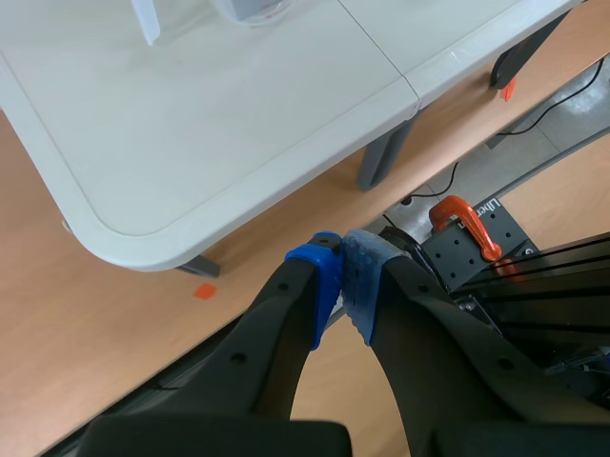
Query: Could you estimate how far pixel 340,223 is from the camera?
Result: about 50.0 centimeters
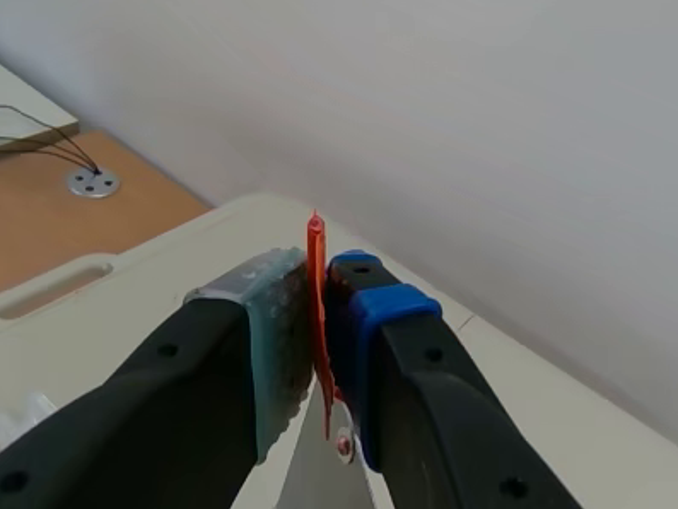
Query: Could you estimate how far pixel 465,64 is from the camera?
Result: about 68.9 centimeters
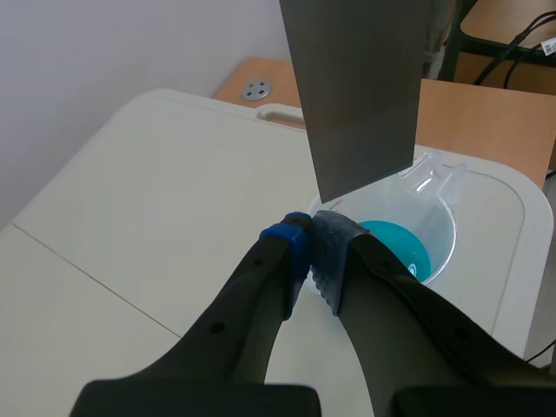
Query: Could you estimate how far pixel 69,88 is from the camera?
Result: about 57.2 centimeters
